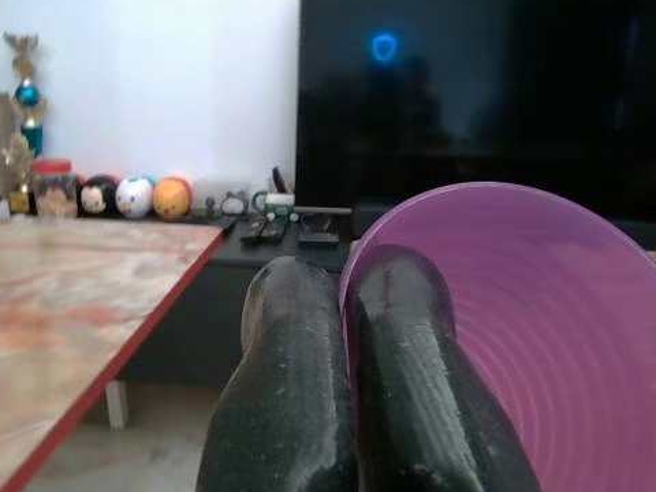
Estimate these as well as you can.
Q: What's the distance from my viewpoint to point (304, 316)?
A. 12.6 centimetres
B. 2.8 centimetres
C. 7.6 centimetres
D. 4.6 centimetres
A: C. 7.6 centimetres
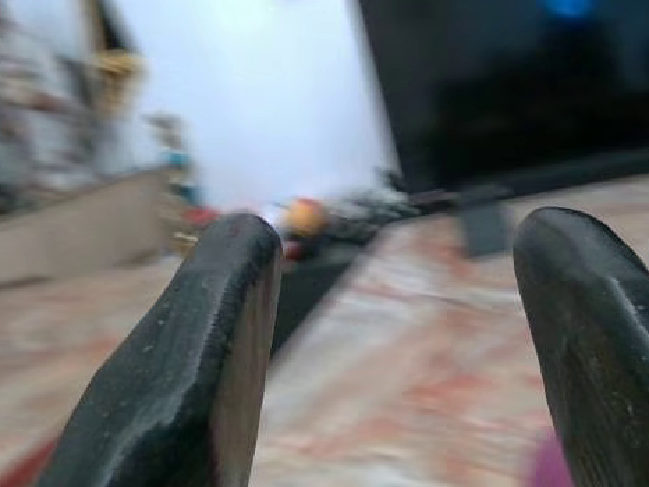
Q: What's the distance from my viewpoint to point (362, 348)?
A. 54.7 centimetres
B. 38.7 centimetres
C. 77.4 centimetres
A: A. 54.7 centimetres
